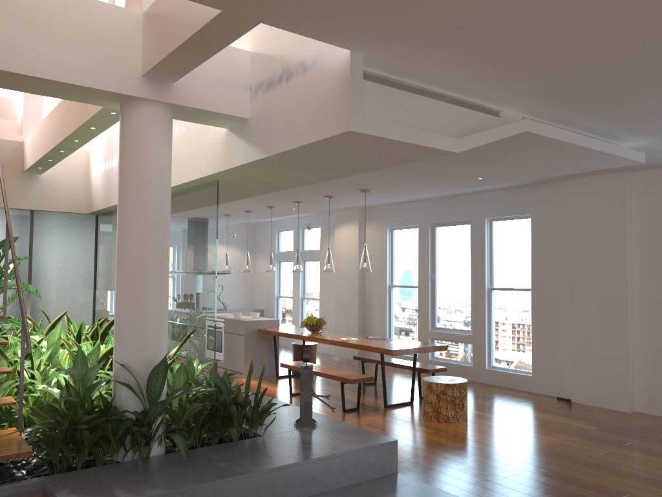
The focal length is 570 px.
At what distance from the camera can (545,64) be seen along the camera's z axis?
3296 mm

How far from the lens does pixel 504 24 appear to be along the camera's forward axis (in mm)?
2788

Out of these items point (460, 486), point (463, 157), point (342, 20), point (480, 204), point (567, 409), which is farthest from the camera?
point (480, 204)

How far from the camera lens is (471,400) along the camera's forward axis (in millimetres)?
6917

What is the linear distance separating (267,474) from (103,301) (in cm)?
468

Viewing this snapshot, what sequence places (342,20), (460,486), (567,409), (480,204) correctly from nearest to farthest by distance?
(342,20) < (460,486) < (567,409) < (480,204)

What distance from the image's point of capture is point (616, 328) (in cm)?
652

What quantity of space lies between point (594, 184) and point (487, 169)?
203 cm

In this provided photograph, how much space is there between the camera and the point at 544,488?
4.05 metres

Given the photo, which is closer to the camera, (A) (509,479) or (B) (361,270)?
(A) (509,479)

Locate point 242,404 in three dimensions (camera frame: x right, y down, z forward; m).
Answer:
(-0.61, 1.08, 3.95)

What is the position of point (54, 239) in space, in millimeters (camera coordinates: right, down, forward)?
(-3497, -110, 7255)

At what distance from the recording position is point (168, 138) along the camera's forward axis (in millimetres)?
3703

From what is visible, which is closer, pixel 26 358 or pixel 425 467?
pixel 425 467

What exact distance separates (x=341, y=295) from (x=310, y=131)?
24.1 feet

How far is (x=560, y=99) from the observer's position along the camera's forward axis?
395 centimetres

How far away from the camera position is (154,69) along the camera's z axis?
343 centimetres

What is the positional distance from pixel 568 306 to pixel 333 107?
5.11 meters

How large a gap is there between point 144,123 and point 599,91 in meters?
2.95

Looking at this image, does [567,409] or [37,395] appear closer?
[37,395]

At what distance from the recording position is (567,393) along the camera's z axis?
709 cm

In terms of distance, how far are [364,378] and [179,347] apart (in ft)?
7.54

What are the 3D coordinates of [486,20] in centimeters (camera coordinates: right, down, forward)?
(74, -109, 274)
